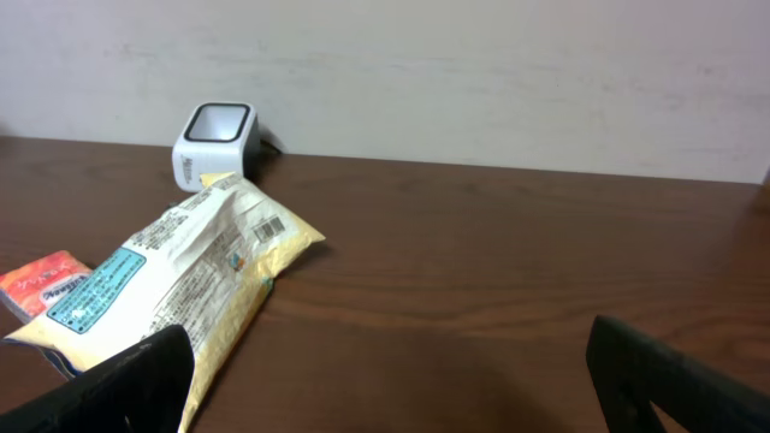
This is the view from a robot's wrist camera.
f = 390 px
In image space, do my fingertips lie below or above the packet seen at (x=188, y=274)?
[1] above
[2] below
2

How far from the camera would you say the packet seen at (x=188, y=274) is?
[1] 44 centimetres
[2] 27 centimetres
2

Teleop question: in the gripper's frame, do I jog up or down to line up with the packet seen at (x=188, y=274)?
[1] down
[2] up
1

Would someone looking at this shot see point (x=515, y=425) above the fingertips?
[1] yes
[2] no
2

